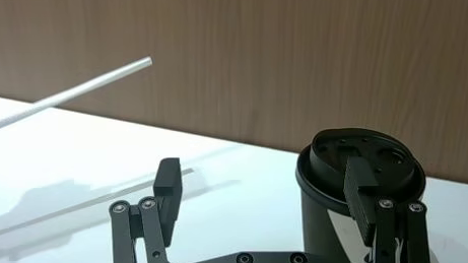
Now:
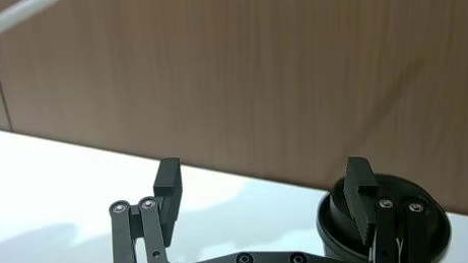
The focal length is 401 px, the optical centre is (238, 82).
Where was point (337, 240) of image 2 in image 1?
[315, 186]
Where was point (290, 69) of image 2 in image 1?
[270, 30]
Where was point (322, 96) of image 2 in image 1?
[300, 58]
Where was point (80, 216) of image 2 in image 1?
[49, 174]
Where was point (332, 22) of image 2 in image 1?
out of view
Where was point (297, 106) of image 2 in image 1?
[276, 67]
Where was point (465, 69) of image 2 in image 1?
[441, 33]
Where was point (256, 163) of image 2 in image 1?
[231, 126]
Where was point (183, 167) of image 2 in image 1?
[156, 129]
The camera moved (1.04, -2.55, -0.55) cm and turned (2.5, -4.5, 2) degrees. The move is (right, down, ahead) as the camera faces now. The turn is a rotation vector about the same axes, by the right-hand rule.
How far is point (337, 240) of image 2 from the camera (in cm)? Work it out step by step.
Match in image 1: (315, 186)
Lens distortion: small
Without the rotation = (315, 186) rotated by (-2.5, 4.5, -2) degrees = (353, 204)
Disparity in y = 204 − 240 = -36 px
Pixels from centre = 204 − 82 = 122 px
Depth = (focal length × move down − pixels from centre × move ahead) ÷ disparity = (401 × (-2.55) − 122 × (-0.55)) ÷ (-36) = (-1022.55 − (-67.1)) ÷ (-36) = -955.45 ÷ (-36) = 26.5 cm
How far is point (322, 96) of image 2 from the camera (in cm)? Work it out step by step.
Match in image 1: (300, 58)
Lens distortion: small
Without the rotation = (300, 58) rotated by (-2.5, 4.5, -2) degrees = (332, 73)
Disparity in y = 73 − 96 = -23 px
Pixels from centre = 73 − 82 = -9 px
Depth = (focal length × move down − pixels from centre × move ahead) ÷ disparity = (401 × (-2.55) − (-9) × (-0.55)) ÷ (-23) = (-1022.55 − 4.95) ÷ (-23) = -1027.5 ÷ (-23) = 44.7 cm
